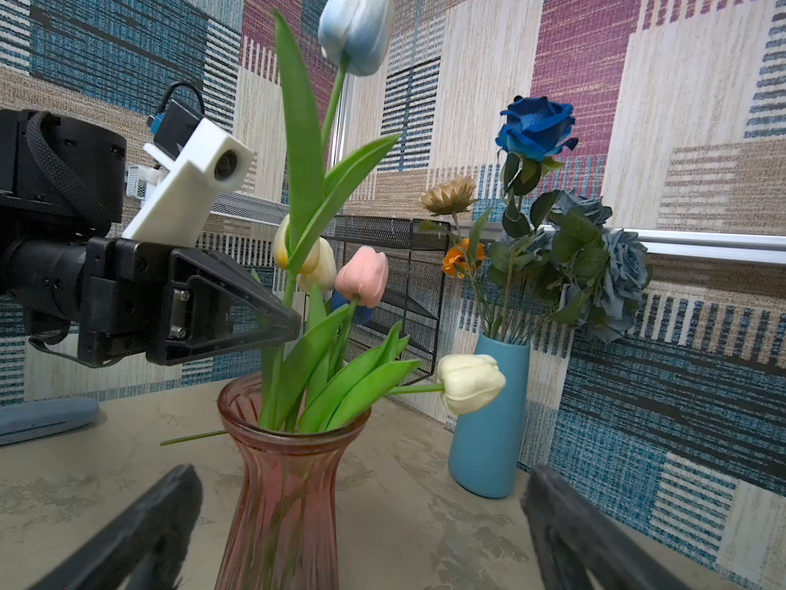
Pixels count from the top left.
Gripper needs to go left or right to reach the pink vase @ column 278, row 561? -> left
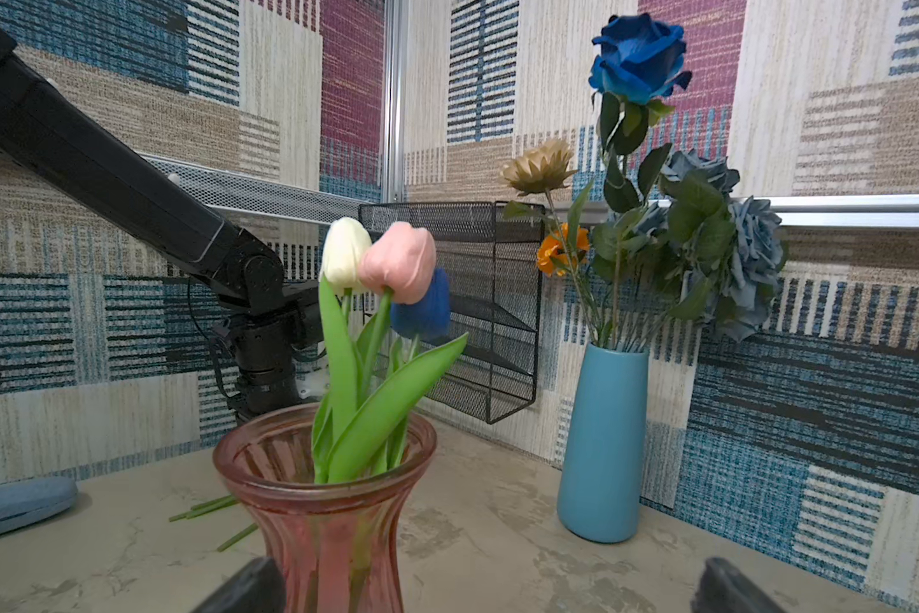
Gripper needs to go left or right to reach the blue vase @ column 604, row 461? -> right
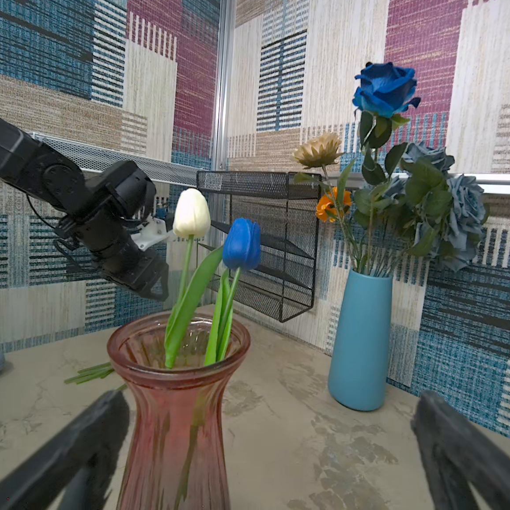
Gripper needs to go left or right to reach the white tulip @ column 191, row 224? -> left
